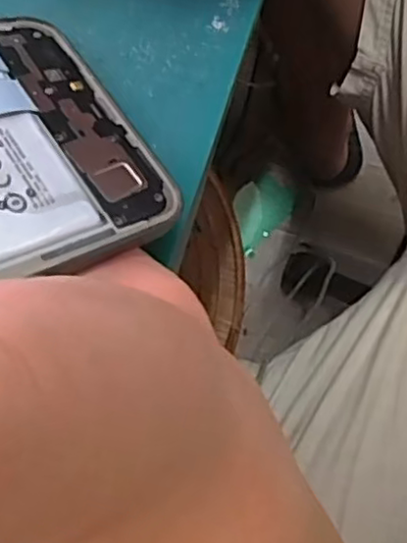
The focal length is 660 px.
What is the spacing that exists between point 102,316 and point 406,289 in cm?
36.1

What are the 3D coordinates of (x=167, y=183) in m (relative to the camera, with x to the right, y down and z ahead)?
(-0.010, -0.024, 0.176)

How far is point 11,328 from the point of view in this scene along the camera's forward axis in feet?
0.319

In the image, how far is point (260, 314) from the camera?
3.045ft

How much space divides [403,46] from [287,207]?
18.60 inches

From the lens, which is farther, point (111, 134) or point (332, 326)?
point (332, 326)

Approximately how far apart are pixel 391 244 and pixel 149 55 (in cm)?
77.4

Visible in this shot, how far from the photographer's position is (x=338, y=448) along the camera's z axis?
416 mm

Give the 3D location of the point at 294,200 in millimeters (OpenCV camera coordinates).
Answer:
(125, -100, 924)

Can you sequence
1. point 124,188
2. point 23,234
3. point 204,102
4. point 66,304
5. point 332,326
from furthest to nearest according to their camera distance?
point 332,326, point 204,102, point 124,188, point 23,234, point 66,304

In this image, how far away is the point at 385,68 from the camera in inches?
18.90

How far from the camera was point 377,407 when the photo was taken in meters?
0.422

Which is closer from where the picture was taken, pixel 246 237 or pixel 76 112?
pixel 76 112

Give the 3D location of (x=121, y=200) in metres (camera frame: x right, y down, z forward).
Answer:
(-0.021, -0.018, 0.164)

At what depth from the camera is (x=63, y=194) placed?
0.155 m

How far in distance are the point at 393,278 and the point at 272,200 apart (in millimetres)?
475

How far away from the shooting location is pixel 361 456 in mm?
413

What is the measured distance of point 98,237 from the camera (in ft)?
0.508

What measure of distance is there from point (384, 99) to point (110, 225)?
0.389 metres

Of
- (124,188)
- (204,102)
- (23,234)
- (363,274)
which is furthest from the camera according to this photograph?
(363,274)

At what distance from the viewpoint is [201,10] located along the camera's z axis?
0.192 m

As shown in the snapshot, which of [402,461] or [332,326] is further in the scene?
[332,326]

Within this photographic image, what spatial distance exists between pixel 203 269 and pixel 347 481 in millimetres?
272
